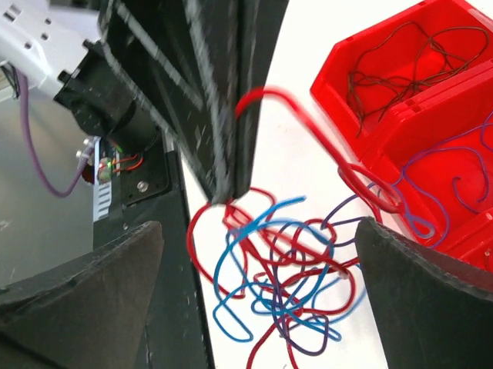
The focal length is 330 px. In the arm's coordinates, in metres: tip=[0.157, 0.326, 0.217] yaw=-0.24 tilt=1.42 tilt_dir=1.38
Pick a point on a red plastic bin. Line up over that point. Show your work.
Red plastic bin: pixel (439, 14)
Where the gripper would land: (258, 227)
Offset right in the picture ≈ 0.171 m
Offset up in the picture ≈ 0.295 m
Picture right, in the arm's axes = (cos(yaw), sin(yaw)) = (cos(-0.24), sin(-0.24)) = (0.971, -0.238)
Picture up, in the arm's axes = (-sin(yaw), cos(yaw)) = (0.238, 0.971)
Move = offset right × picture right + offset up × picture up = 0.171 × (0.971, -0.238) + 0.295 × (0.238, 0.971) = (0.236, 0.246) m
New position = tip + move = (0.157, 0.326) + (0.236, 0.246) = (0.393, 0.572) m
Distance to move = √(0.236² + 0.246²) = 0.341 m
Lined up before the move (within 0.02 m)? 0.341 ≥ 0.02, so no
